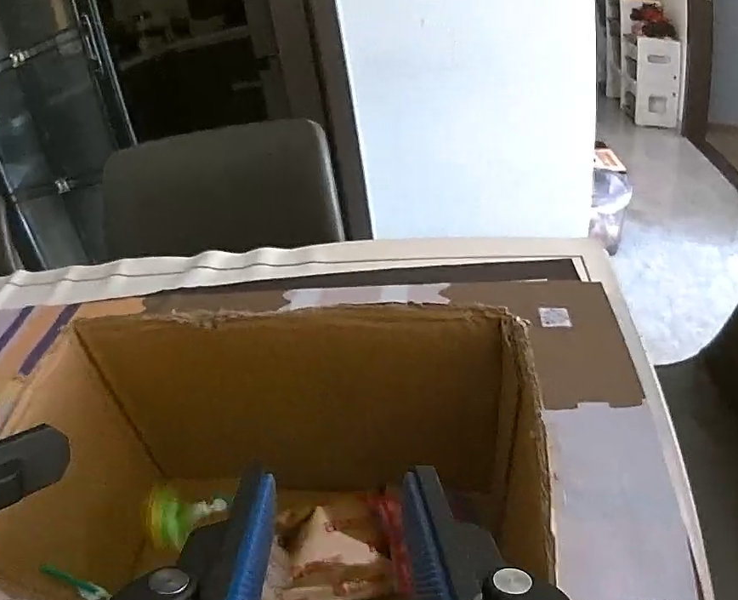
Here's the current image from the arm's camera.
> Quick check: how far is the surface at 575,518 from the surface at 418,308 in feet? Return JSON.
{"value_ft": 0.6}
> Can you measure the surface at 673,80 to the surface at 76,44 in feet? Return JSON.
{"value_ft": 10.5}
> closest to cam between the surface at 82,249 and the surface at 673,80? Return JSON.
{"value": "surface at 82,249"}
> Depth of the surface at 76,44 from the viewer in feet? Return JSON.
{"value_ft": 4.3}
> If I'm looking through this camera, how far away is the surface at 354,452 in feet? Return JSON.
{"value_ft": 0.9}
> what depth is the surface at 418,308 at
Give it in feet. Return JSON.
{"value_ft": 0.7}
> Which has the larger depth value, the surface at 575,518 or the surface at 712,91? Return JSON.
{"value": "surface at 712,91"}
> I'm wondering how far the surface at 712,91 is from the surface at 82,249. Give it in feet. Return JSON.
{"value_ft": 11.7}
